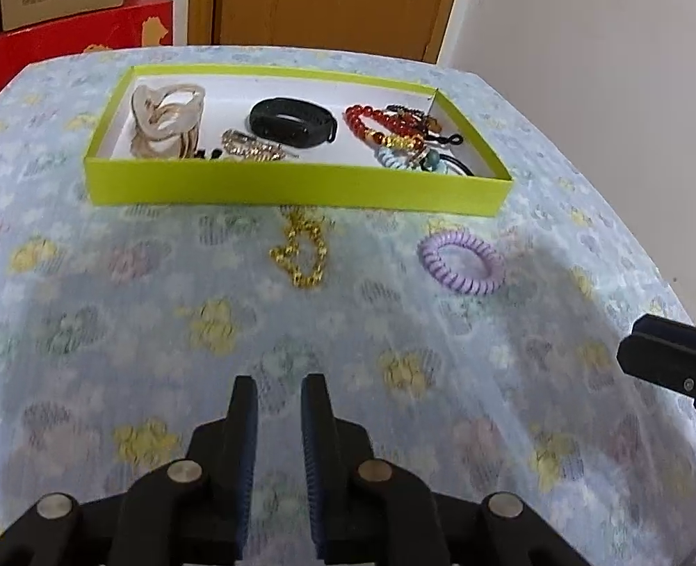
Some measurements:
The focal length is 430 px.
Along the viewing direction, how far away is point (539, 10)? Tell me briefly.

Approximately 107 cm.

Distance, point (33, 437) to point (480, 349)? Tell me briefly.

Estimated: 21 cm.

Camera-to-point (536, 9) range? Tell me briefly.

108 cm from the camera.

Give the 3D distance separating point (520, 11) and point (536, 9). Tell me briefly.

Roughly 6 cm in a straight line.

Tell me how far into the scene point (497, 5) sits, measured from the camera. Tell me briefly.

It's about 118 cm away.

Distance of point (480, 349) from the lens? Tell me briefly.

It's roughly 22 cm from the lens.

